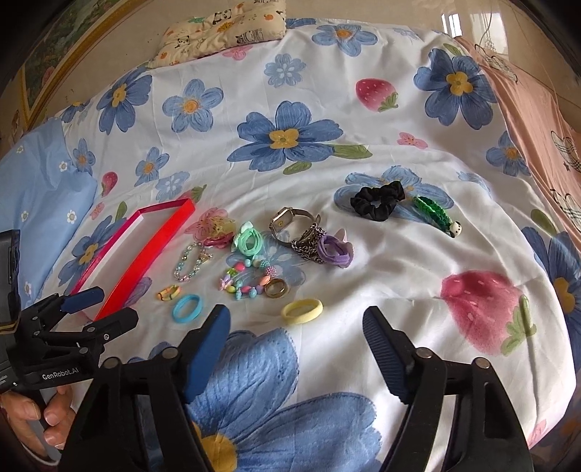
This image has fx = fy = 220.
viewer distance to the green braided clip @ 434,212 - 0.238 m
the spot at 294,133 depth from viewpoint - 0.509 m
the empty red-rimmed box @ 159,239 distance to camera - 0.324 m
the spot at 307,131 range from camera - 0.498 m
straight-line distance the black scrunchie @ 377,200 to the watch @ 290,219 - 0.121 m
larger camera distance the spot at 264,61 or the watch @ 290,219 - the spot at 264,61
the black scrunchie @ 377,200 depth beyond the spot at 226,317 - 0.175 m
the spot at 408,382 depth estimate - 0.062 m
